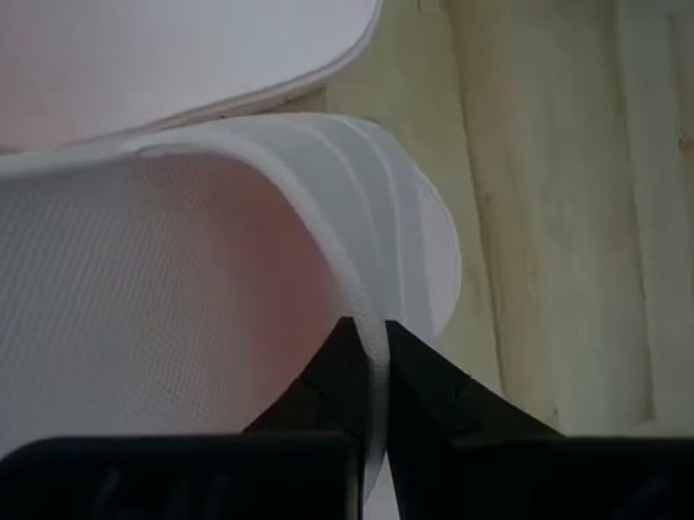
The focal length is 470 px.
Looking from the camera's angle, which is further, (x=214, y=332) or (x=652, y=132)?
(x=652, y=132)

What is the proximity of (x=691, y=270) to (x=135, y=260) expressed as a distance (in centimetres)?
44.9

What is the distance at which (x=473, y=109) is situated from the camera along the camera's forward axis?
1.165ft

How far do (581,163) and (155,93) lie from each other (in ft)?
1.117

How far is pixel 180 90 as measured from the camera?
0.147m

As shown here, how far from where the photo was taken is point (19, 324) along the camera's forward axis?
14.8cm

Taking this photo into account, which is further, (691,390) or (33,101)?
(691,390)

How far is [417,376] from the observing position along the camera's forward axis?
0.249ft

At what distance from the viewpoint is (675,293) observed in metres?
0.409

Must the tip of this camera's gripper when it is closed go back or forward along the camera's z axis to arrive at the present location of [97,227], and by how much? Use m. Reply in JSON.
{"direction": "forward", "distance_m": 0.038}

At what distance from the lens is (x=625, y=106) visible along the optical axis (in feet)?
1.257

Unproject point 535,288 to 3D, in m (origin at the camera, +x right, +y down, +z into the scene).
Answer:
(0.150, 0.023, 0.379)

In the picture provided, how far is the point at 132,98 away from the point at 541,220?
1.050 ft

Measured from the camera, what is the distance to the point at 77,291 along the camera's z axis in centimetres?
14.9

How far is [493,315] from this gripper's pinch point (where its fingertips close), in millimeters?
286

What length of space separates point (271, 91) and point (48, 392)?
0.126m

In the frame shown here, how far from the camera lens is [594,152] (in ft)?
1.248

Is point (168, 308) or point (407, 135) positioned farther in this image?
point (407, 135)

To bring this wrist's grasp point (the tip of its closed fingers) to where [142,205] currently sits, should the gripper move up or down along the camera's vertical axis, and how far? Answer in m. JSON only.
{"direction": "up", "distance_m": 0.038}

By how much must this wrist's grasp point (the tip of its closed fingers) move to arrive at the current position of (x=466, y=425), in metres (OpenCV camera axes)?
(0.010, 0.001, -0.049)

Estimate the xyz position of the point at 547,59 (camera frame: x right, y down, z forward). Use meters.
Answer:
(0.153, -0.154, 0.365)

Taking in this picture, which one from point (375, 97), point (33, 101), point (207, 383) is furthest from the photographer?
point (375, 97)

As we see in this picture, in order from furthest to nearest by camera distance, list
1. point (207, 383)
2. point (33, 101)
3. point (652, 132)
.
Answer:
point (652, 132) > point (207, 383) > point (33, 101)

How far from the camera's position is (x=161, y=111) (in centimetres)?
14.6

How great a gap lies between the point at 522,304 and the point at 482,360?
5.5 cm

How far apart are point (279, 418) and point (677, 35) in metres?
0.473

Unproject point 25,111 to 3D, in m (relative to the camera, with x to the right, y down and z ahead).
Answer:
(-0.096, -0.044, 0.134)
